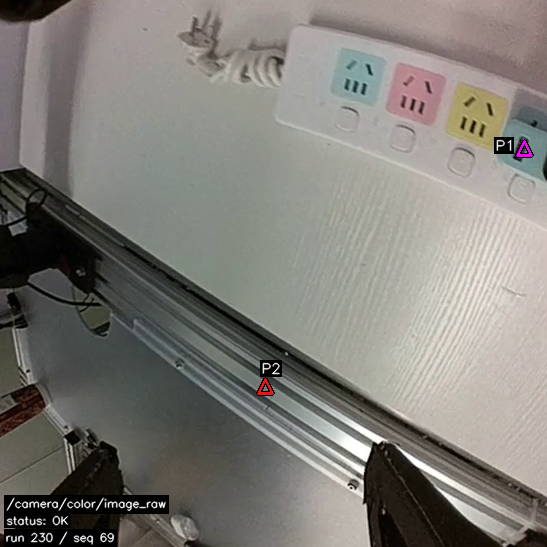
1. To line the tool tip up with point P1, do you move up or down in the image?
up
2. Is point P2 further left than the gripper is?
No.
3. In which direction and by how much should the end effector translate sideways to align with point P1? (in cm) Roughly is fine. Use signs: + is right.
14
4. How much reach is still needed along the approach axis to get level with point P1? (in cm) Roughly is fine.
12
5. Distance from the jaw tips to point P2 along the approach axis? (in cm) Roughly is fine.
25
